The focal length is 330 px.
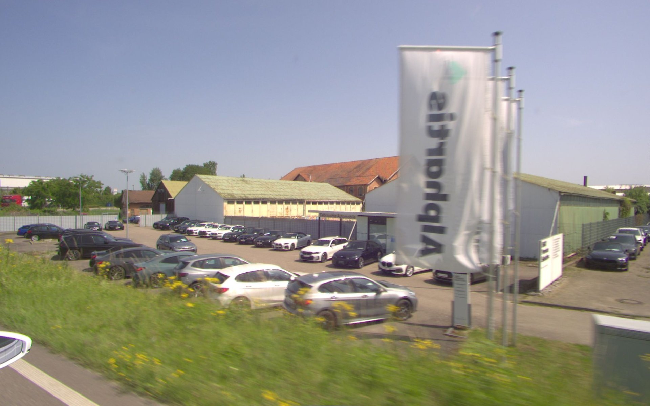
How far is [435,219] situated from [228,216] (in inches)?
1698

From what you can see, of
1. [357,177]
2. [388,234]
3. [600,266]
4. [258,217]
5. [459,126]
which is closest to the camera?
[459,126]

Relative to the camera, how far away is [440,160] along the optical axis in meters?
5.50

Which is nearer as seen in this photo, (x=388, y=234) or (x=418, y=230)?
(x=418, y=230)

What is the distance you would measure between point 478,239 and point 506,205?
6.19 feet

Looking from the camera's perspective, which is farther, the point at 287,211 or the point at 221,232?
the point at 287,211

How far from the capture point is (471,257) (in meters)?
5.55

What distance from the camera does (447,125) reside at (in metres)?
5.35

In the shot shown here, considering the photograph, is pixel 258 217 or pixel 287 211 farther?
pixel 287 211

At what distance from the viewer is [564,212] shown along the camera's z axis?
22.9m

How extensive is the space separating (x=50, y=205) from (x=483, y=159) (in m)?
94.2

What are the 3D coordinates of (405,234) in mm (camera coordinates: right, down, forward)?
(1400, 432, 5830)

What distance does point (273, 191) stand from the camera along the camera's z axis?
5518 cm

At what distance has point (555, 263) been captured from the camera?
15241mm

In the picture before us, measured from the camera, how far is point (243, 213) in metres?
48.2

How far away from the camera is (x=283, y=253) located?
26947 millimetres

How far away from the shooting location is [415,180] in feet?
18.7

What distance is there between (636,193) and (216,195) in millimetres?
77352

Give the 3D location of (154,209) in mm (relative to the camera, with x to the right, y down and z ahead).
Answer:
(-36549, -11, 71024)

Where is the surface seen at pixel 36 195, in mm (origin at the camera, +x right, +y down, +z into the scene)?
(-59090, -2727, 68001)

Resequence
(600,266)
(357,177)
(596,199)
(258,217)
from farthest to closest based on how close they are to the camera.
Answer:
(357,177), (258,217), (596,199), (600,266)

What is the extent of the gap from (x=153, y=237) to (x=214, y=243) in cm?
957

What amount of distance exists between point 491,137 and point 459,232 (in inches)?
93.4
